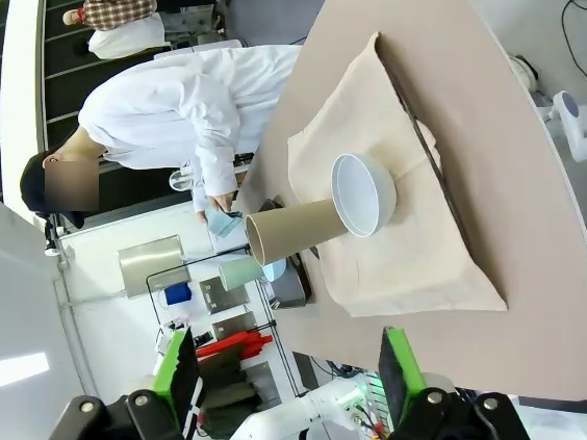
Tell me the distance from the viewpoint to the spot at pixel column 39, row 388. I need it in cm. Round it. Write numbers in words. Answer: Two hundred forty-seven centimetres
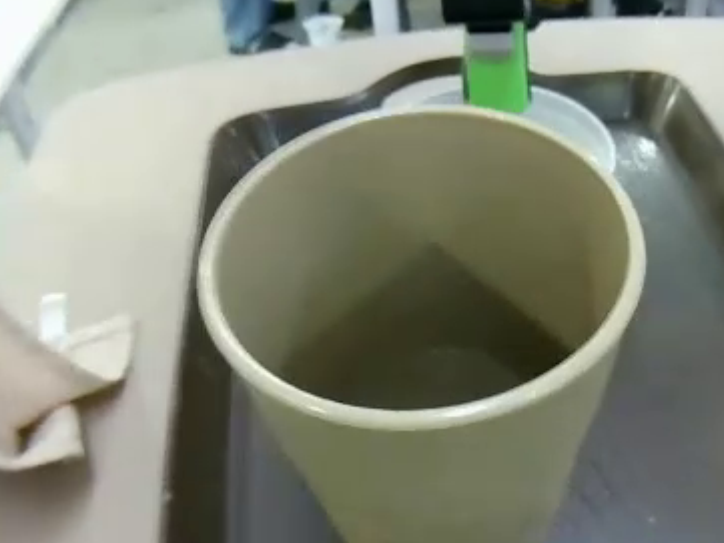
Tell me the distance from the viewpoint to the spot at pixel column 71, row 39. I need it in cm. Round it. Write numbers in words. Answer: Two hundred sixty-one centimetres
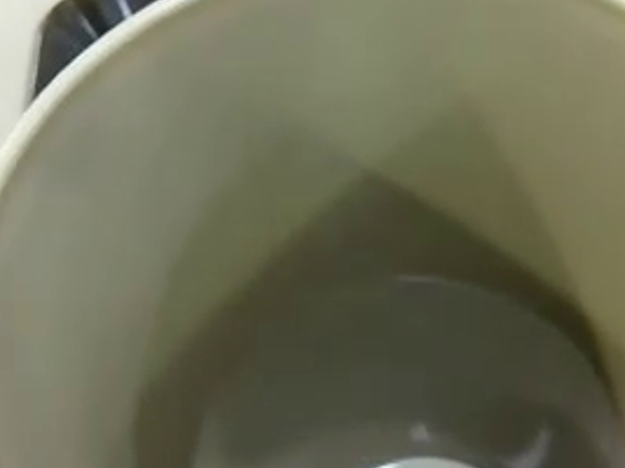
Tell me the distance from the viewpoint to the spot at pixel column 464, row 375. I need it in cm. Round it. Write numbers in words. Answer: Sixteen centimetres
